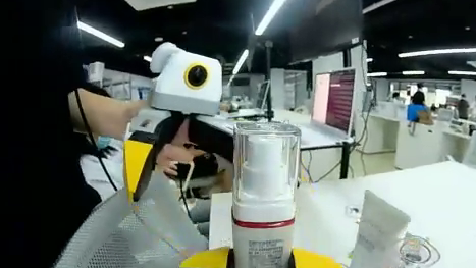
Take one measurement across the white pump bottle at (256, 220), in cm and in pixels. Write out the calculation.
Actual size ≈ 2.8 cm
Edge pixels: (232, 220), (293, 222)
Size in the image = √((293 − 232)² + (222 − 220)²) = 61 px
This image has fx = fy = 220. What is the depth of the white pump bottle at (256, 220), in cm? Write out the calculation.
Distance from the camera = focal length × actual size ÷ size in the image = 220 × 2.8 ÷ 61 = 10.1 cm
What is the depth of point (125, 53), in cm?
431.2
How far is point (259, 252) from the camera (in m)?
0.093
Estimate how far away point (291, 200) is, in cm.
9.4
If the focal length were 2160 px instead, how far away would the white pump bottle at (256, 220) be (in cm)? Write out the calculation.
Distance from the camera = focal length × actual size ÷ size in the image = 2160 × 2.8 ÷ 61 = 99.1 cm
